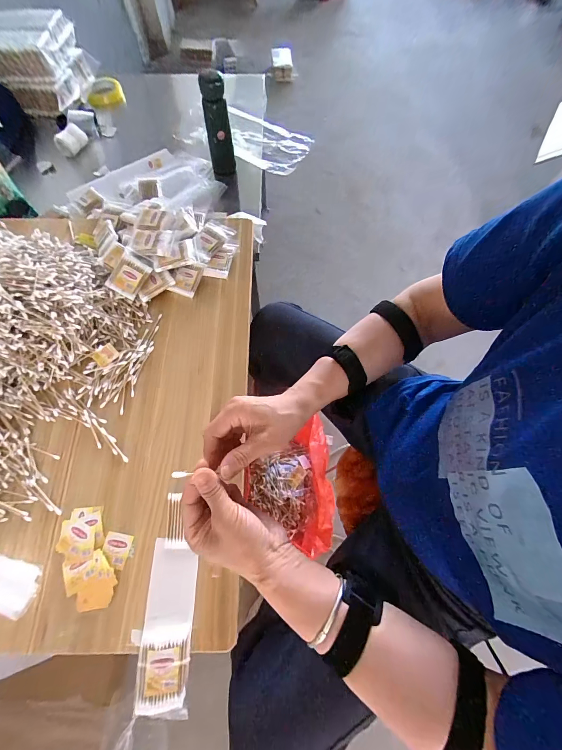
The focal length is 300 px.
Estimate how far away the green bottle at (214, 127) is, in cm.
76.9
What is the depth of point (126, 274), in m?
0.594
